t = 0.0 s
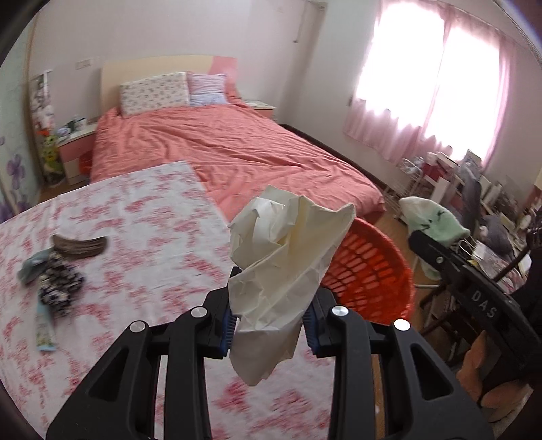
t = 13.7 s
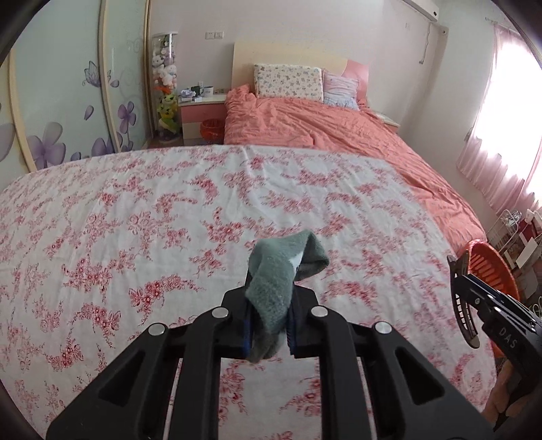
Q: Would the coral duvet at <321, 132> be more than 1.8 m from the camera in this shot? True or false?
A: false
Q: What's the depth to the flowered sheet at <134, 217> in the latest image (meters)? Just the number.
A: 0.227
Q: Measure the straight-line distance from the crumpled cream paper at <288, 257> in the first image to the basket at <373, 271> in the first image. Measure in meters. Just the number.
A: 0.402
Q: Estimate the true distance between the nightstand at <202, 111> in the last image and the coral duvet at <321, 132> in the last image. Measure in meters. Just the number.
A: 1.077
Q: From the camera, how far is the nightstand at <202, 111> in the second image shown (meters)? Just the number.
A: 1.587
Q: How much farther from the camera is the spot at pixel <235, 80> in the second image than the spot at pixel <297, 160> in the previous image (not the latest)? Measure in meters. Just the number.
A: 0.500
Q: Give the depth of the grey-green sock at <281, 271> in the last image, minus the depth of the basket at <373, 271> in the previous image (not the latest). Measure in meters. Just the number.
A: -0.331
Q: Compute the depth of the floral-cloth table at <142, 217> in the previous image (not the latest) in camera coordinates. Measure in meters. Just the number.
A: 0.291
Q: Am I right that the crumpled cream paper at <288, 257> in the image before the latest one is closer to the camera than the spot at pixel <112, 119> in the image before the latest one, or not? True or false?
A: true
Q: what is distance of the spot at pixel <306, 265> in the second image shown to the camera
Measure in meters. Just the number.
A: 0.125
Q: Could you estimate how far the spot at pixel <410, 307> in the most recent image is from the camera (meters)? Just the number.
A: 0.183
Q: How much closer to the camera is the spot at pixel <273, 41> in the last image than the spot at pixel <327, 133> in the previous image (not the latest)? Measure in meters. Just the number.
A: 1.139
